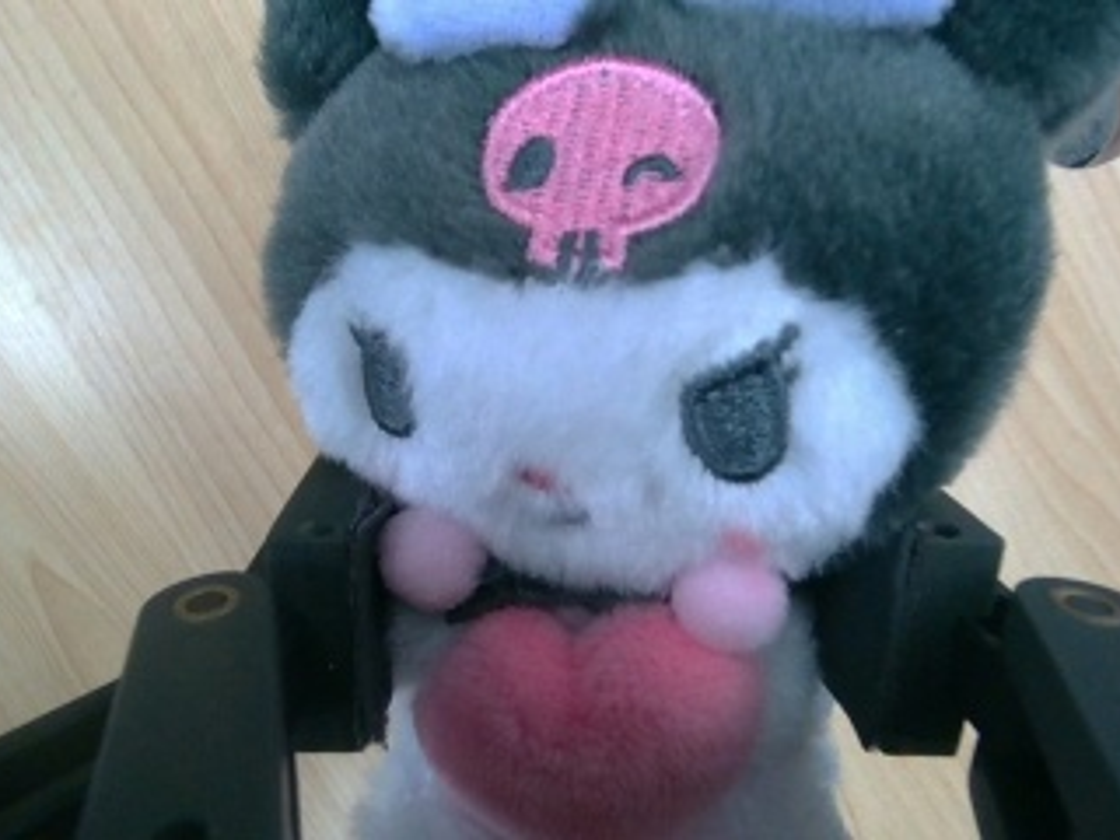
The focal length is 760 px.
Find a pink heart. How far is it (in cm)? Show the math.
Pixel: (586, 726)
Edges: (418, 728), (758, 719)
Apparent size = sqrt((758 - 418)**2 + (728 - 719)**2) = 340 px
True size ~ 3.3 cm
Depth = focal length * true size / apparent size = 760 * 3.3 / 340 = 7.4 cm
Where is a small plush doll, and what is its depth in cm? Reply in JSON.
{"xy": [659, 243], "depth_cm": 6.2}
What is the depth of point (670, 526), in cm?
7.1
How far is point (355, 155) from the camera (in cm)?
6.7
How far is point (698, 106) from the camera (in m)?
0.060
